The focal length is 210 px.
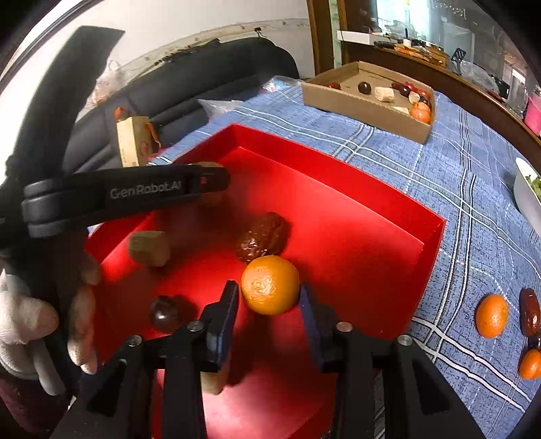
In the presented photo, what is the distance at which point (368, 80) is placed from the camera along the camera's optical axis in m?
0.349

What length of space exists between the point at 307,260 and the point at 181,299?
3.85 inches

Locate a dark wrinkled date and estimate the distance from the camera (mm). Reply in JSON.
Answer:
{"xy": [264, 236], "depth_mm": 139}

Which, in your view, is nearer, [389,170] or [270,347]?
[270,347]

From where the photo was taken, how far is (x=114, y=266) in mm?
164

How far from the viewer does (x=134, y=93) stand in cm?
66.4

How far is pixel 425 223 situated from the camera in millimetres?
124

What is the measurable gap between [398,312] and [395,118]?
240 mm

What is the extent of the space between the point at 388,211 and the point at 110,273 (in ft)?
0.854

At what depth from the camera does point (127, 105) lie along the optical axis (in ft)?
2.196

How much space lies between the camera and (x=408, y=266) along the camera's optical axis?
12.8 centimetres

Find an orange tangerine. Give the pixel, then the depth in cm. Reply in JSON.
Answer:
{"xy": [270, 285], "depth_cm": 11.0}

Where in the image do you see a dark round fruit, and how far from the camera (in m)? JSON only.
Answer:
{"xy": [166, 313], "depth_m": 0.114}

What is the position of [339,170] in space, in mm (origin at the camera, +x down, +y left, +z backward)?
(-52, -60, -159)

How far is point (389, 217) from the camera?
5.87 inches

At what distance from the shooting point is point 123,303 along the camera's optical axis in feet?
0.466

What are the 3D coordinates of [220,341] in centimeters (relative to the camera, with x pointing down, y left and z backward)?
(4.1, 1.8, -7.1)

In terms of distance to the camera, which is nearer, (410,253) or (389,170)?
(410,253)

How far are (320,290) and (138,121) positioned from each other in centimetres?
91.7

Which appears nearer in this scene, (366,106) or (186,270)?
(186,270)

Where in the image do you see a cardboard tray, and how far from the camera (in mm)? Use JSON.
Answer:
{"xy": [358, 104], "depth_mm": 227}

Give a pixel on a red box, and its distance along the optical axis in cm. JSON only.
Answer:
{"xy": [371, 195], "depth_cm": 15.0}
